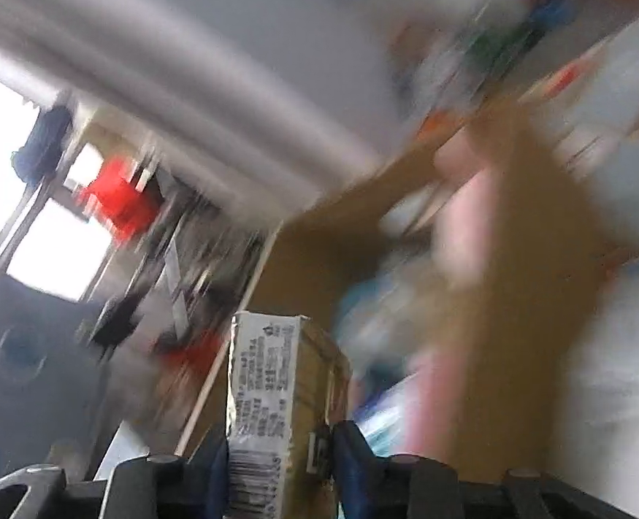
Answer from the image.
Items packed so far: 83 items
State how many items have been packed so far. So far, 83 items have been packed.
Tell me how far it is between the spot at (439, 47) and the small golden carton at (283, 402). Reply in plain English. From the spot at (439, 47) to the small golden carton at (283, 402) it is 1.86 metres.
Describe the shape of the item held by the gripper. Rectangular box
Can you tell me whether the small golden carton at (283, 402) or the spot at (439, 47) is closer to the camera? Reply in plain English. Looking at the small golden carton at (283, 402) and the spot at (439, 47), what sits nearer the lens is the small golden carton at (283, 402).
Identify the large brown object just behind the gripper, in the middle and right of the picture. It is an open cardboard box with various items inside.
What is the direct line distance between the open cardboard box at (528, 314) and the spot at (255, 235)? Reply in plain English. A string stretched from the open cardboard box at (528, 314) to the spot at (255, 235) would measure 1.89 metres.
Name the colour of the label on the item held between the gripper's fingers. White with dark print
